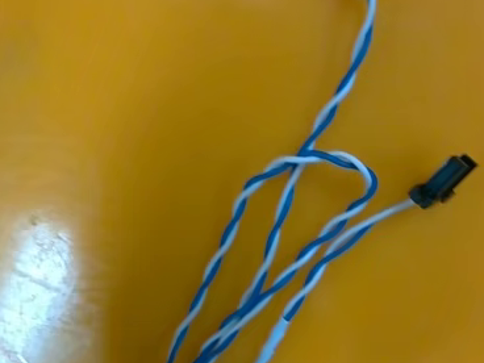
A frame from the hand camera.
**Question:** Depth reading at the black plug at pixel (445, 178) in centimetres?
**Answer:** Looks like 9.5 centimetres.

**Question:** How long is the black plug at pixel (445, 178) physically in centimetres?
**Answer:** I'd guess 1.4 centimetres.

